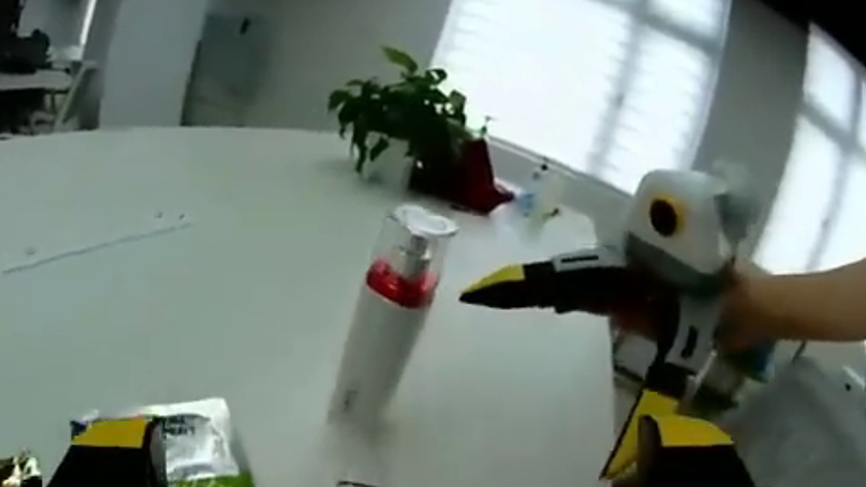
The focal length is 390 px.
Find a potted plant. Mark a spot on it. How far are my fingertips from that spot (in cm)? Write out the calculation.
Where the fingertips would meet: at (394, 394), depth: about 12.4 cm
Potted plant: at (407, 121), depth: about 89.3 cm
Ahead = object depth - fingertip depth = 89.3 - 12.4 = 76.9 cm
Right of the fingertips: about 1.6 cm
Down from the fingertips: about -34.3 cm
Total distance = sqrt(ahead^2 + right^2 + down^2) = sqrt(76.9^2 + 1.6^2 + (-34.3)^2) = 84.2 cm
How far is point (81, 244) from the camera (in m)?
0.34
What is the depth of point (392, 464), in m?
0.25
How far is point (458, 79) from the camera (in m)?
2.39
